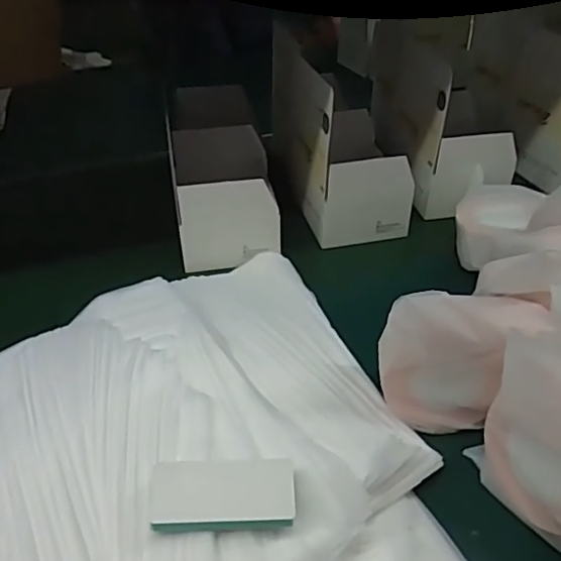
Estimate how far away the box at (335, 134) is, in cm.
77.7
